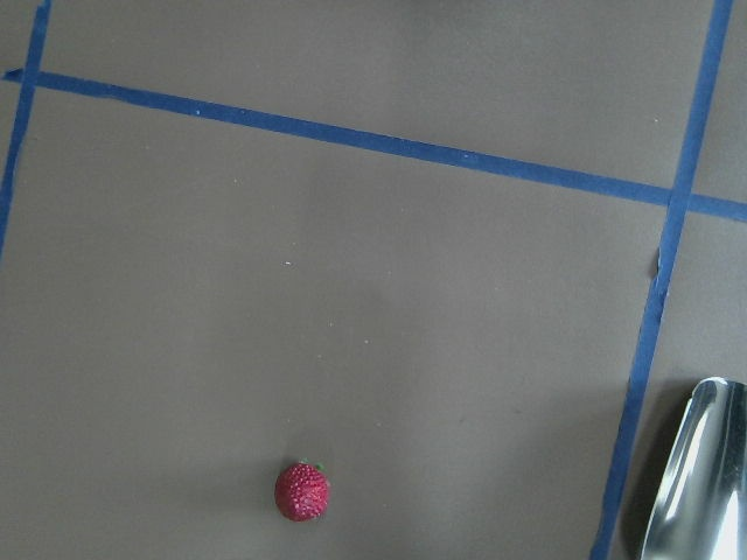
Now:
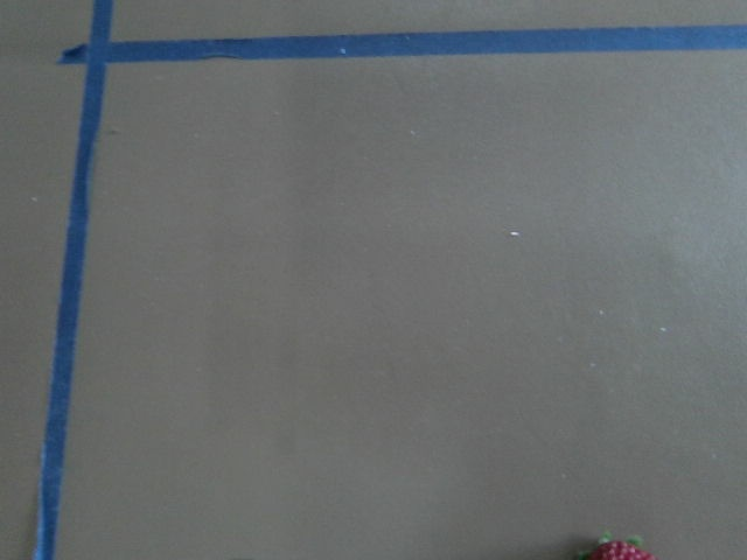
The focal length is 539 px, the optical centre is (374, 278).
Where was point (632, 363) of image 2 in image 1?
[342, 359]
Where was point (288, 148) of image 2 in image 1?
[151, 175]
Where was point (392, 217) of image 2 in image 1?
[212, 236]
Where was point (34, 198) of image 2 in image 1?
out of view
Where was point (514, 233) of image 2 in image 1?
[287, 262]
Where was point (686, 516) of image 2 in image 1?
[354, 456]
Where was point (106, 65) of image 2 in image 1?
[35, 88]
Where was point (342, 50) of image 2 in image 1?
[197, 112]
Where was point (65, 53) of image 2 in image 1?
[8, 72]
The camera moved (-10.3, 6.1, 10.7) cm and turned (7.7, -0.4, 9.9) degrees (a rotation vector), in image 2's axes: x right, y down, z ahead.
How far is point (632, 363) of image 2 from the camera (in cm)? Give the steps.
Same point in image 1: (342, 359)
Lens distortion: small
Corrected for the turn = (342, 359) rotated by (-7.7, 0.4, -9.9) degrees = (366, 439)
Disparity in x = 366 - 632 = -266 px
Pixels from centre = 366 - 374 = -8 px
Depth = (focal length · move right - pixels from centre · move ahead) / disparity = (539 · (-10.3) - (-8) · 10.7) / (-266) = (-5551.7 - (-85.6)) / (-266) = -5466.1 / (-266) = 20.5 cm
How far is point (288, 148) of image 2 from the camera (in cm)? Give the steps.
Same point in image 1: (151, 175)
Lens distortion: small
Corrected for the turn = (151, 175) rotated by (-7.7, 0.4, -9.9) degrees = (150, 287)
Disparity in y = 287 - 148 = 139 px
Pixels from centre = 287 - 278 = 9 px
Depth = (focal length · move down - pixels from centre · move ahead) / disparity = (539 · 6.1 - 9 · 10.7) / 139 = (3287.9 - 96.3) / 139 = 3191.6 / 139 = 23.0 cm
